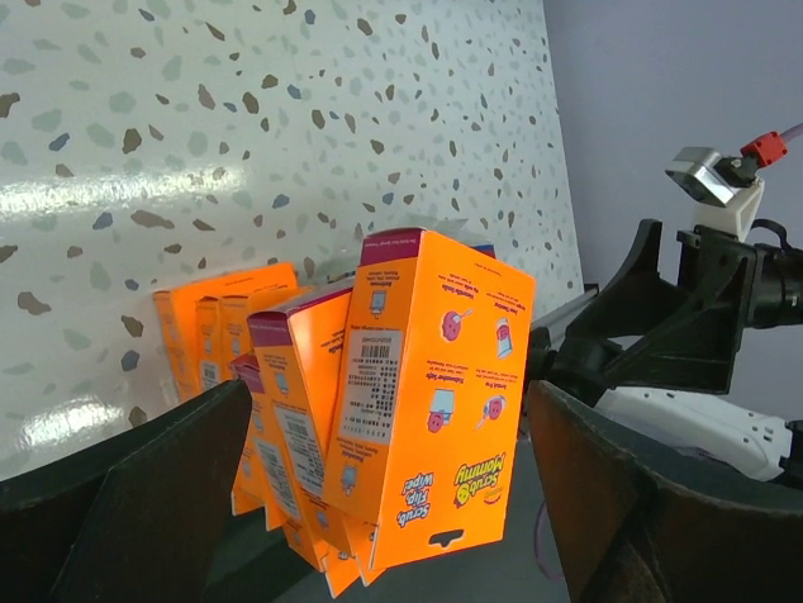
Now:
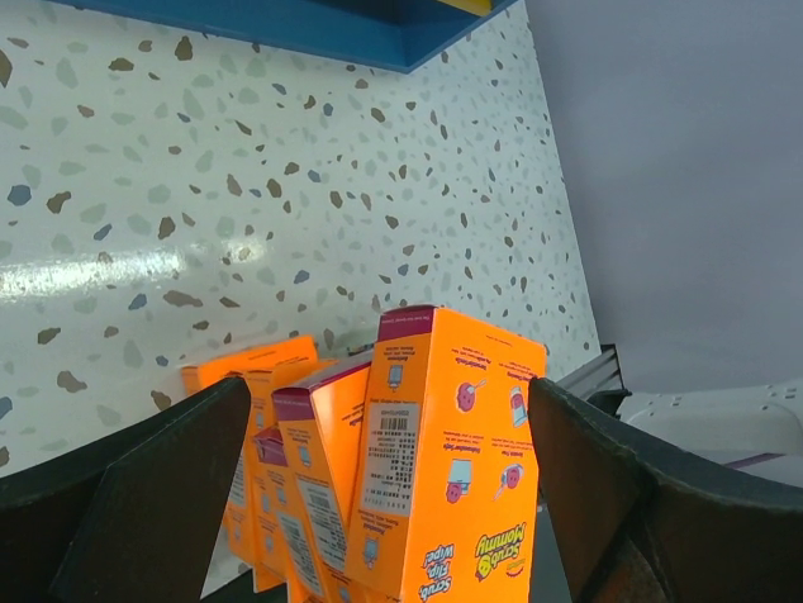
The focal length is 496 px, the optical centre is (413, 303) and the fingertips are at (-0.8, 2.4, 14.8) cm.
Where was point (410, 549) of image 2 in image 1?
[389, 476]
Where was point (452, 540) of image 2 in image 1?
[432, 468]
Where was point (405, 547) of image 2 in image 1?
[384, 475]
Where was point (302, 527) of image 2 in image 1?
[279, 454]
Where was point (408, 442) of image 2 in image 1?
[390, 370]
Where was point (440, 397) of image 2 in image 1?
[424, 325]
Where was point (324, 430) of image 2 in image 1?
[302, 356]
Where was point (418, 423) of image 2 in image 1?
[401, 351]
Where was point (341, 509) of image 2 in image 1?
[319, 437]
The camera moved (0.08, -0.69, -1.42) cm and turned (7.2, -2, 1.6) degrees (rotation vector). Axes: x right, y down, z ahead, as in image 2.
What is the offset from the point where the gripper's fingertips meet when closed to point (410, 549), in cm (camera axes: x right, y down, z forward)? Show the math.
Match in image 1: (389, 476)
Lens distortion: small
Without the rotation = (389, 476) rotated by (-7.2, 2, -1.6) degrees = (412, 550)
Shift in x = 412 - 410 = 2 px, too small to triangulate
Depth by eye ≈ 21.5 cm
Right of the camera = (x - centre x) · depth / focal length = (410 - 413) · 21.5 / 496 = -0.1 cm
Down from the camera = (y - centre y) · depth / focal length = (549 - 303) · 21.5 / 496 = 10.7 cm
From the fingertips = (right, down, depth) - fingertips = (-0.1, 10.7, 21.5) - (-0.8, 2.4, 14.8) = (0.7, 8.3, 6.7) cm
Would closing now pinch that exact spot? no
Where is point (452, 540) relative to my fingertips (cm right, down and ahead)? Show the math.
Match in image 1: (432, 468)
Lens distortion: small
Without the rotation = (432, 468) rotated by (-7.2, 2, -1.6) degrees = (457, 540)
Shift in x = 457 - 452 = 5 px, too small to triangulate
Depth by eye ≈ 23.4 cm
Right of the camera = (x - centre x) · depth / focal length = (452 - 413) · 23.4 / 496 = 1.8 cm
Down from the camera = (y - centre y) · depth / focal length = (540 - 303) · 23.4 / 496 = 11.2 cm
From the fingertips = (right, down, depth) - fingertips = (1.8, 11.2, 23.4) - (-0.8, 2.4, 14.8) = (2.6, 8.8, 8.6) cm
Would closing now pinch that exact spot? no
